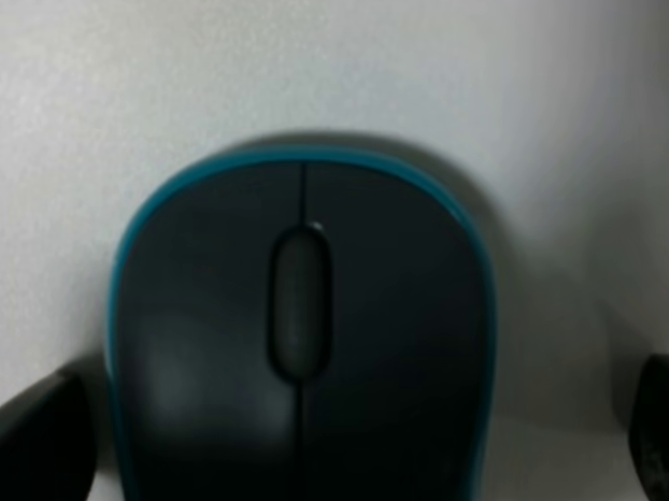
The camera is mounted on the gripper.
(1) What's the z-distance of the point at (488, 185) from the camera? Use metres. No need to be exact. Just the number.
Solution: 0.12
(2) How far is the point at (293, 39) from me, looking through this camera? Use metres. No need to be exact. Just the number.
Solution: 0.11
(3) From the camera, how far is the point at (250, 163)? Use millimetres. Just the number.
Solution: 99
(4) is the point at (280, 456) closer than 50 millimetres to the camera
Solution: no
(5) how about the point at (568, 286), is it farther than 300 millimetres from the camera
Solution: no
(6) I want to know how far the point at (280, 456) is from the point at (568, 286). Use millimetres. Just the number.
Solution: 62
